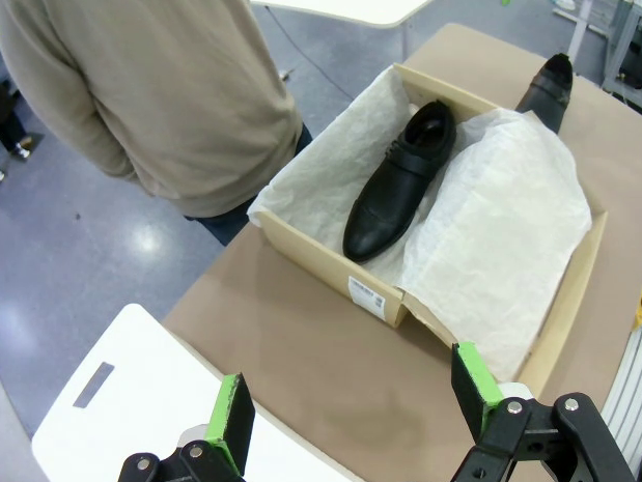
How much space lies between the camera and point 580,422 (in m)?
0.072

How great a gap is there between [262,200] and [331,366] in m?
0.229

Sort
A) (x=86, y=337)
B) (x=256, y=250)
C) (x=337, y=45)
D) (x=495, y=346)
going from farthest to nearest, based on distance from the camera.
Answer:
(x=337, y=45) > (x=86, y=337) > (x=256, y=250) > (x=495, y=346)

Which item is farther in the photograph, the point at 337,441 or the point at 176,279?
the point at 176,279

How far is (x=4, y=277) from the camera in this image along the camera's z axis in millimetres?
1813

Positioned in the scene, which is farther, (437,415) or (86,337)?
(86,337)

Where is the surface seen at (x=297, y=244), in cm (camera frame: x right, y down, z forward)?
(-2.9, 0.4, 45.7)

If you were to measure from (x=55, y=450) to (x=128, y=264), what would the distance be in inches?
60.94

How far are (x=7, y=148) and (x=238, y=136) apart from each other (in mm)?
2909

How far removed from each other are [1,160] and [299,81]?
2736mm

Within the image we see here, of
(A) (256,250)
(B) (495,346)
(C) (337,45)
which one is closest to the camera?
(B) (495,346)

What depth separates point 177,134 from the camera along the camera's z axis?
1.851ft

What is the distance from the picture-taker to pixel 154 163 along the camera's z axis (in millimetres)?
599

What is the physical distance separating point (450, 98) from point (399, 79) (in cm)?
9.0

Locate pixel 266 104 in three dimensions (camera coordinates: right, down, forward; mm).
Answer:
(-99, -247, 644)

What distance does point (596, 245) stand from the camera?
446 millimetres

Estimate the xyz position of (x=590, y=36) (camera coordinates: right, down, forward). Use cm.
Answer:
(218.6, -166.7, 215.8)

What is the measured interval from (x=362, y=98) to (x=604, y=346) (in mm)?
509

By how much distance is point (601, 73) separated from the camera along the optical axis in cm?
194.3

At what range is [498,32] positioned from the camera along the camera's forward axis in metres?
2.161

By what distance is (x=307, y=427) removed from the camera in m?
0.436

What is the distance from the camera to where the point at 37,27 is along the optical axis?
318 mm

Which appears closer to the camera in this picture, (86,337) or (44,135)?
(86,337)
